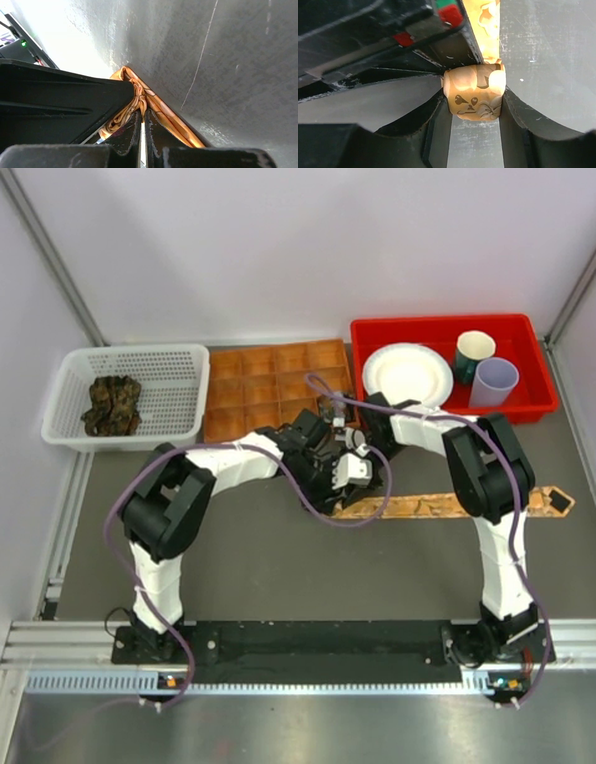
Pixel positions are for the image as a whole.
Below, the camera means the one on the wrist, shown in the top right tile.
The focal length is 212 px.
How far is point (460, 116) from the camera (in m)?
0.123
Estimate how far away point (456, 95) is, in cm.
11.7
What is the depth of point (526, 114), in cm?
9.1
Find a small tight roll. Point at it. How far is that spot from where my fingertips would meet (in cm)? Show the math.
Where the fingertips would meet: pixel (474, 88), depth ≈ 14.9 cm
Small tight roll: pixel (475, 91), depth ≈ 11.6 cm
Forward = object depth − fingertip depth = 11.6 − 14.9 = -3.3 cm
Right of the fingertips ≈ 0.0 cm
Down from the fingertips ≈ -0.3 cm
Total distance = √(forward² + right² + down²) = √((-3.3)² + 0.0² + (-0.3)²) = 3.3 cm
